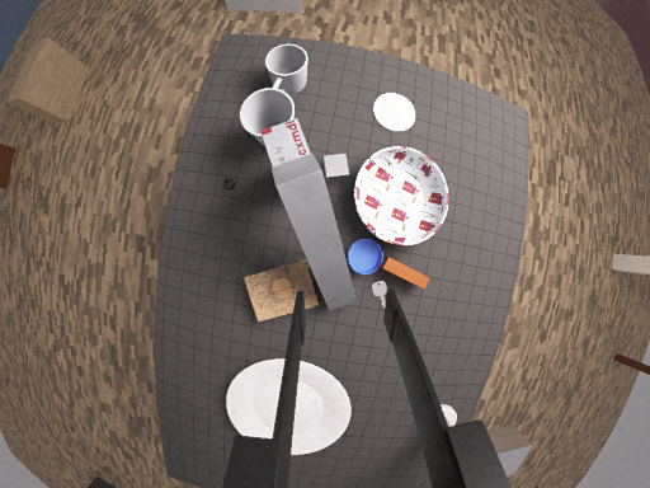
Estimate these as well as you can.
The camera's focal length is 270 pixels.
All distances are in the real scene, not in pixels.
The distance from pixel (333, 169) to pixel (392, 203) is 0.127 m.
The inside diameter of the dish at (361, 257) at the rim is 0.059 m.
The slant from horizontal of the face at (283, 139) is 0°.
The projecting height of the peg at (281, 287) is 0.017 m.
